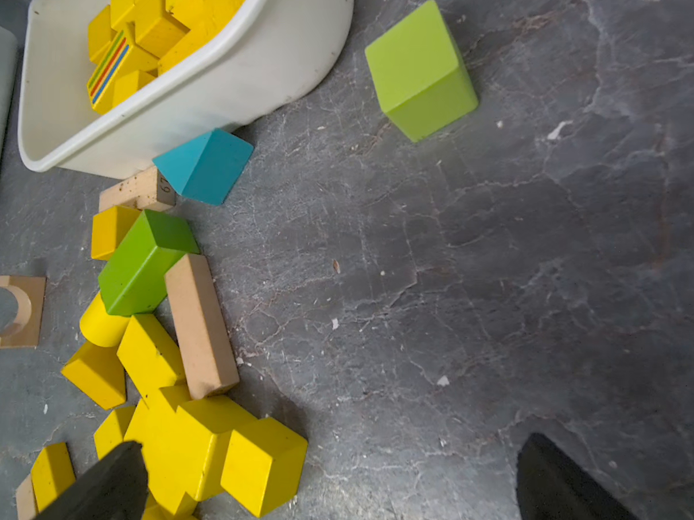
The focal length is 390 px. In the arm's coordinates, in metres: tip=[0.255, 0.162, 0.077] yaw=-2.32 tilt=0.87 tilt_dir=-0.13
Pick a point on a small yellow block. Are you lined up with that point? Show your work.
Small yellow block: pixel (264, 459)
Where the gripper would land if lowered vertically: (428, 423)
Error right in the picture ~ -0.064 m
Error up in the picture ~ -0.017 m
Picture right, in the arm's axes = (cos(yaw), sin(yaw)) = (cos(-2.32), sin(-2.32)) = (-0.681, -0.732)
Picture up, in the arm's axes = (-sin(yaw), cos(yaw)) = (0.732, -0.681)
Move = error right * picture right + error up * picture up = -0.064 * (-0.681, -0.732) + (-0.017) * (0.732, -0.681) = (0.031, 0.058) m
Goal = tip + move = (0.255, 0.162) + (0.031, 0.058) = (0.286, 0.220) m
Distance to move = sqrt(0.031**2 + 0.058**2) = 0.066 m
Lined up (within 0.02 m)? 0.066 >= 0.02, so no
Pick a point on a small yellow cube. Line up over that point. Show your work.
Small yellow cube: pixel (123, 416)
Where the gripper would land if lowered vertically: (428, 423)
Error right in the picture ~ -0.197 m
Error up in the picture ~ -0.016 m
Picture right, in the arm's axes = (cos(yaw), sin(yaw)) = (cos(-2.32), sin(-2.32)) = (-0.681, -0.732)
Picture up, in the arm's axes = (-sin(yaw), cos(yaw)) = (0.732, -0.681)
Move = error right * picture right + error up * picture up = -0.197 * (-0.681, -0.732) + (-0.016) * (0.732, -0.681) = (0.122, 0.155) m
Goal = tip + move = (0.255, 0.162) + (0.122, 0.155) = (0.377, 0.317) m
Distance to move = sqrt(0.122**2 + 0.155**2) = 0.197 m
Lined up before moving (within 0.02 m)? 0.197 >= 0.02, so no
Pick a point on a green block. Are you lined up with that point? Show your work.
Green block: pixel (417, 67)
Where the gripper would land if lowered vertically: (428, 423)
Error right in the picture ~ 0.014 m, after correcting for the viewing angle (in raw pixels, the point is left of the landing spot)
Error up in the picture ~ 0.120 m
Picture right, in the arm's axes = (cos(yaw), sin(yaw)) = (cos(-2.32), sin(-2.32)) = (-0.681, -0.732)
Picture up, in the arm's axes = (-sin(yaw), cos(yaw)) = (0.732, -0.681)
Move = error right * picture right + error up * picture up = 0.014 * (-0.681, -0.732) + 0.120 * (0.732, -0.681) = (0.078, -0.092) m
Goal = tip + move = (0.255, 0.162) + (0.078, -0.092) = (0.333, 0.070) m
Distance to move = sqrt(0.078**2 + (-0.092)**2) = 0.121 m
Lined up (within 0.02 m)? 0.121 >= 0.02, so no
